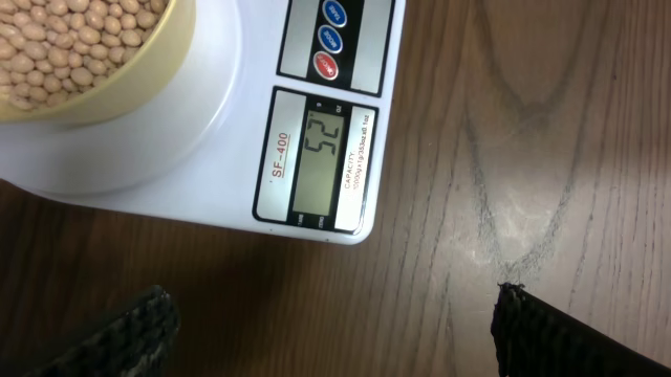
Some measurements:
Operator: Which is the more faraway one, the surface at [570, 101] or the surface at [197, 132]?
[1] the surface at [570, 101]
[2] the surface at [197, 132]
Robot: 1
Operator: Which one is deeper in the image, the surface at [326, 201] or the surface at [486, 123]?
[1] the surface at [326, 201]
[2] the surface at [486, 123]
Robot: 2
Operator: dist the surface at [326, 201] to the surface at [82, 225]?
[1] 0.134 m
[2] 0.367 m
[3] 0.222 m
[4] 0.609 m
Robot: 1
